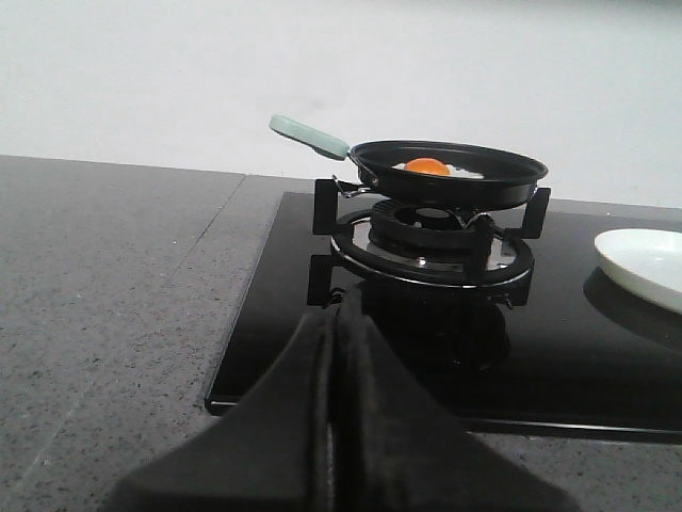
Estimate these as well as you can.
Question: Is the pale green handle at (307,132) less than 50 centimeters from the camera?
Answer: yes

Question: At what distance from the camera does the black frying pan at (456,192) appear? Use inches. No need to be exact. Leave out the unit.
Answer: 15

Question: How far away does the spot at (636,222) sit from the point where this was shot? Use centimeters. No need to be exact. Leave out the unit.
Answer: 65

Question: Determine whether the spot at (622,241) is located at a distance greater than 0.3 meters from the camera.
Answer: yes

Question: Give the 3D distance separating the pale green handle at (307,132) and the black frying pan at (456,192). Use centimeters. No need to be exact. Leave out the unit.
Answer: 12

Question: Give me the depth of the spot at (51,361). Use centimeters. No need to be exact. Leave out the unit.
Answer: 28

